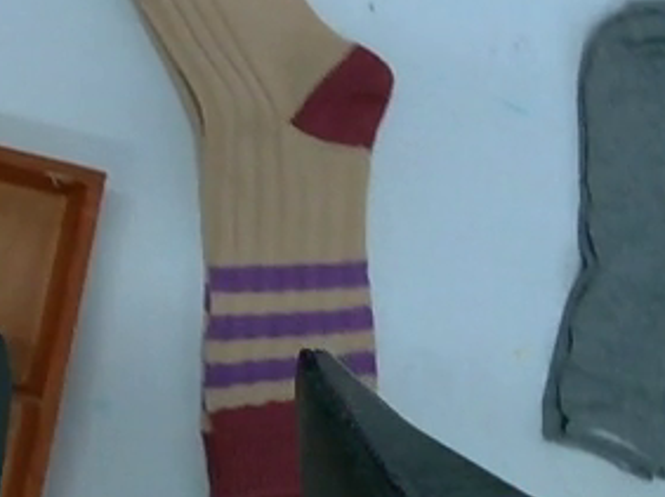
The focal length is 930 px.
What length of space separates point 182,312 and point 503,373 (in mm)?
167

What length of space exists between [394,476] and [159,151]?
1.039ft

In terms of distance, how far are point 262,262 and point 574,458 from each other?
0.648ft

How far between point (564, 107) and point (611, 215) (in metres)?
0.06

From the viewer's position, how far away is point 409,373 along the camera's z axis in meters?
0.44

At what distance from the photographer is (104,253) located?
38.0 centimetres

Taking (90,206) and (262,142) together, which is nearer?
(90,206)

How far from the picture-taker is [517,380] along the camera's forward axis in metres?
0.47

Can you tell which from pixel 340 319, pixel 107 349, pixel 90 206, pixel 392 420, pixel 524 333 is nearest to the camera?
pixel 392 420

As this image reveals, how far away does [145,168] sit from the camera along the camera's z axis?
0.39 meters

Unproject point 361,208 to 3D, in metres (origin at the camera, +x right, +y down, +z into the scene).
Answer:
(0.012, -0.018, 0.425)

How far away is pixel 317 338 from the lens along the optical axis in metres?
0.41

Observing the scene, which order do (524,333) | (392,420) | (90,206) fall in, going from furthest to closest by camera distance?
(524,333), (90,206), (392,420)

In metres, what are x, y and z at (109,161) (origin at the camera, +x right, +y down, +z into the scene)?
(-0.094, -0.037, 0.382)

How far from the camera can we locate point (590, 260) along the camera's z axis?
19.11 inches

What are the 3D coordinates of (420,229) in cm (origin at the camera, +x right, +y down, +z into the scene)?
(4.0, -0.9, 44.9)

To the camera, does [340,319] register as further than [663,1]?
No

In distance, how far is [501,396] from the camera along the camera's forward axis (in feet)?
1.53

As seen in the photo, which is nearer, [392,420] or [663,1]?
[392,420]

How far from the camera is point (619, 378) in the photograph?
0.49 m

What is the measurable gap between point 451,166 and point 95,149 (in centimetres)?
17.4

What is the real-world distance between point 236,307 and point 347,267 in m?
0.06

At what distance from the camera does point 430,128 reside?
453 mm
